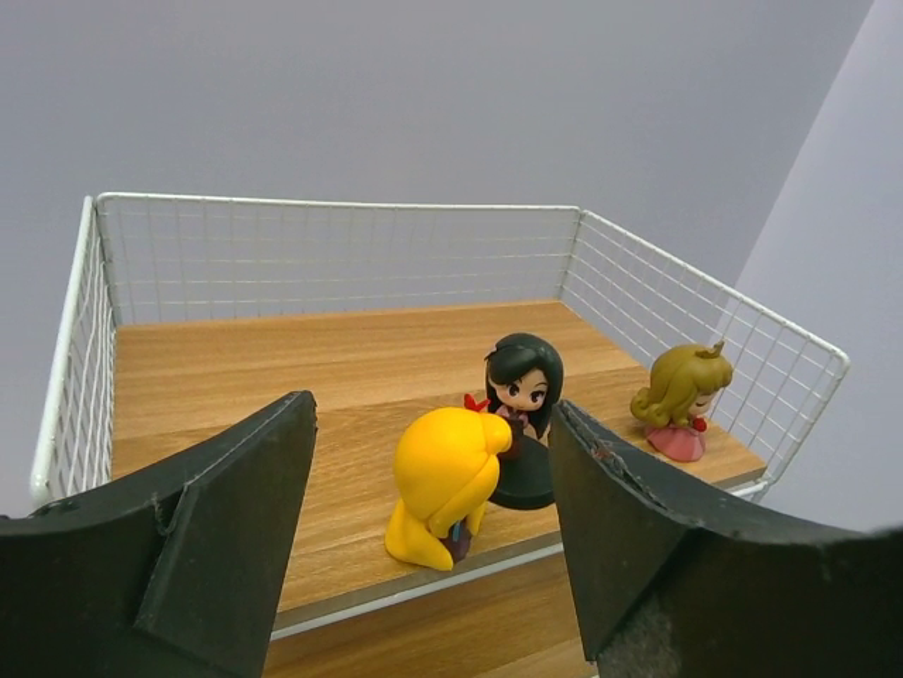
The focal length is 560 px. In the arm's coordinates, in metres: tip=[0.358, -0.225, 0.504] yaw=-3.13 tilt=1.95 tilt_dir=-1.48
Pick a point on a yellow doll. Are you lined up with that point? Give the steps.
Yellow doll: at (446, 465)
Where the gripper would land, going straight down: (392, 591)
Gap right in the image ~ 0.009 m
Gap up in the image ~ 0.012 m
Image right, in the arm's axes = (cos(yaw), sin(yaw)) = (cos(-3.13), sin(-3.13)) = (-1.000, -0.012)
Image up, in the arm's axes = (-sin(yaw), cos(yaw)) = (0.012, -1.000)
Move = gap right * image right + gap up * image up = 0.009 * (-1.000, -0.012) + 0.012 * (0.012, -1.000) = (-0.009, -0.012) m
Goal = tip + move = (0.358, -0.225) + (-0.009, -0.012) = (0.349, -0.237) m
Distance to move = sqrt((-0.009)**2 + (-0.012)**2) = 0.015 m
Lined up (within 0.02 m)? 0.015 < 0.02, so yes
